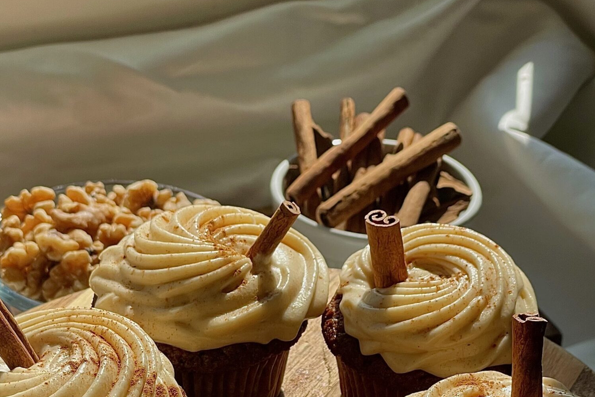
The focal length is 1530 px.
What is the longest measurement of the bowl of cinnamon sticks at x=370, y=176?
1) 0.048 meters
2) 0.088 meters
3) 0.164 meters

2

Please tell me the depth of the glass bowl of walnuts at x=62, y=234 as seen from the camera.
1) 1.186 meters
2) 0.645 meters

2

